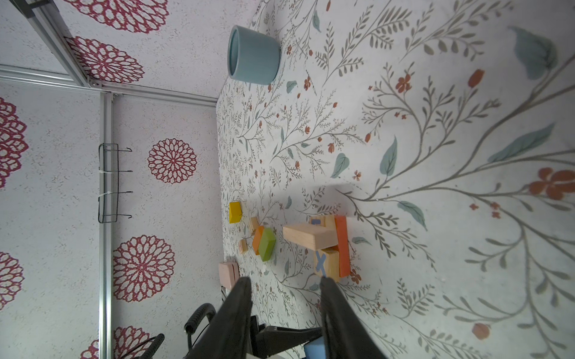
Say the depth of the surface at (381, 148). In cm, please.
18.6cm
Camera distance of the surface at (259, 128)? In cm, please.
43.7cm
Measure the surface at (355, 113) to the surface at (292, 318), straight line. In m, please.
0.320m
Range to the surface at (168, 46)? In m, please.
0.576m
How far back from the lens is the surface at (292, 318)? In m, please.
0.338m
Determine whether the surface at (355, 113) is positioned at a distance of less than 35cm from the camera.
yes
